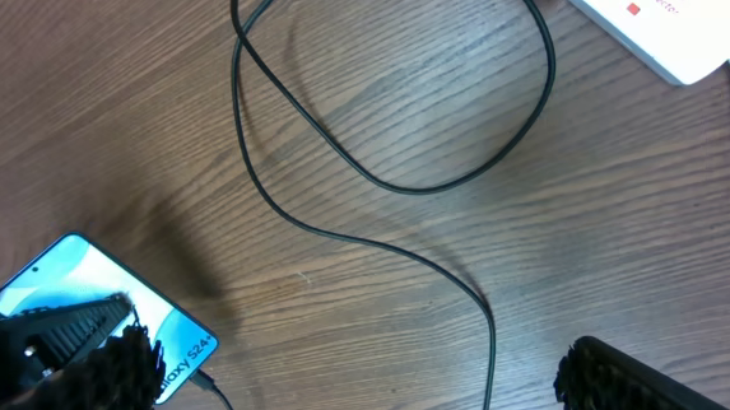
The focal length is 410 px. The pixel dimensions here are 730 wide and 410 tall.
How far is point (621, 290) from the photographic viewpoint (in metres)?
0.309

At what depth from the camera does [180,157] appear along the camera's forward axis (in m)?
0.393

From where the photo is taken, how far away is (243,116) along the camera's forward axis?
1.192 feet

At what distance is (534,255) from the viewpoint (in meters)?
0.321

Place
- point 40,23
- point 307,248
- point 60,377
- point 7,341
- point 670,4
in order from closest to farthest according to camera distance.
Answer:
point 60,377
point 670,4
point 7,341
point 307,248
point 40,23

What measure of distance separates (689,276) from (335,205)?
27.3 centimetres

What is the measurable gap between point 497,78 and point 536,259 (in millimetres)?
142

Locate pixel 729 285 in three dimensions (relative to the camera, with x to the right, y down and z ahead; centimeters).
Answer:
(25.9, 5.7, 28.7)

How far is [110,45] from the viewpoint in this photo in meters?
0.385

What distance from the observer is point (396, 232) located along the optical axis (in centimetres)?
34.9

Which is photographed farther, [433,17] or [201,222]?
[201,222]

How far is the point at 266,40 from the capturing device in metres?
0.340

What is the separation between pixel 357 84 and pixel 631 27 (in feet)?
0.613

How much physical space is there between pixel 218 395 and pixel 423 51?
408 mm

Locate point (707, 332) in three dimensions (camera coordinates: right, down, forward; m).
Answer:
(0.253, 0.095, 0.299)

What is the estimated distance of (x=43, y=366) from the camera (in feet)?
0.978

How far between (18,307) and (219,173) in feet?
0.588

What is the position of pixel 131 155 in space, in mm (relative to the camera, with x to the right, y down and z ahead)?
(-230, -48, 410)

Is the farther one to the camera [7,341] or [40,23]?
[40,23]

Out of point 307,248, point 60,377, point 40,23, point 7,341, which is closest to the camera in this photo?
point 60,377

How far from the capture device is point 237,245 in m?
0.400

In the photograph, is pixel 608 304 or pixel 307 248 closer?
pixel 608 304

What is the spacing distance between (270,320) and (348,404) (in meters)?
0.114
